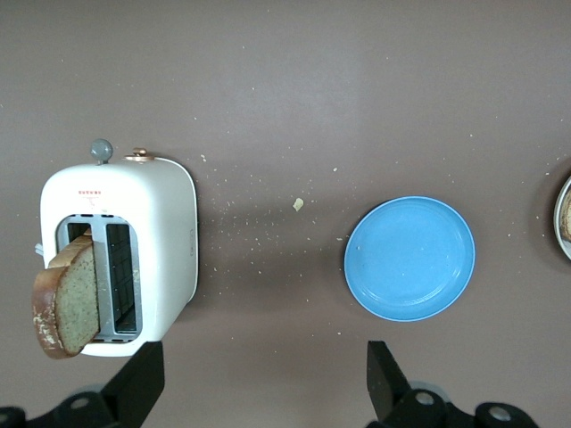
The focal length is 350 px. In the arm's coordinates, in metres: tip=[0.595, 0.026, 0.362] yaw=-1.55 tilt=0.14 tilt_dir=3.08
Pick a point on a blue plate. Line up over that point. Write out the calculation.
Blue plate: at (411, 250)
Spot straight below the gripper: (284, 204)
Offset right in the image ~ 0.196 m
Offset up in the image ~ -0.075 m
Image right, in the arm's axes = (cos(yaw), sin(yaw)) = (cos(-1.55), sin(-1.55)) = (0.021, -1.000)
Image up, in the arm's axes = (-sin(yaw), cos(yaw)) = (1.000, 0.021)
Move = offset right * image right + offset up * image up = 0.196 * (0.021, -1.000) + (-0.075) * (1.000, 0.021) = (-0.071, -0.198) m
New position = tip + move = (0.595, 0.026) + (-0.071, -0.198) = (0.524, -0.172) m
Length of the move = sqrt((-0.071)**2 + (-0.198)**2) = 0.210 m
Lined up before moving (within 0.02 m)? 0.210 >= 0.02, so no
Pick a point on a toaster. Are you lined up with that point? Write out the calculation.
Toaster: at (136, 201)
Spot straight below the gripper: (284, 204)
Offset right in the image ~ -0.151 m
Offset up in the image ~ 0.036 m
Image right, in the arm's axes = (cos(yaw), sin(yaw)) = (cos(-1.55), sin(-1.55)) = (0.021, -1.000)
Image up, in the arm's axes = (-sin(yaw), cos(yaw)) = (1.000, 0.021)
Move = offset right * image right + offset up * image up = -0.151 * (0.021, -1.000) + 0.036 * (1.000, 0.021) = (0.033, 0.152) m
New position = tip + move = (0.595, 0.026) + (0.033, 0.152) = (0.628, 0.178) m
Length of the move = sqrt(0.033**2 + 0.152**2) = 0.156 m
Lined up (within 0.02 m)? 0.156 >= 0.02, so no
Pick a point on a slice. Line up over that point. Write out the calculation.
Slice: at (64, 296)
Spot straight below the gripper: (284, 204)
Offset right in the image ~ -0.204 m
Offset up in the image ~ -0.044 m
Image right, in the arm's axes = (cos(yaw), sin(yaw)) = (cos(-1.55), sin(-1.55)) = (0.021, -1.000)
Image up, in the arm's axes = (-sin(yaw), cos(yaw)) = (1.000, 0.021)
Move = offset right * image right + offset up * image up = -0.204 * (0.021, -1.000) + (-0.044) * (1.000, 0.021) = (-0.048, 0.203) m
New position = tip + move = (0.595, 0.026) + (-0.048, 0.203) = (0.547, 0.229) m
Length of the move = sqrt((-0.048)**2 + 0.203**2) = 0.209 m
Lined up before moving (within 0.02 m)? 0.209 >= 0.02, so no
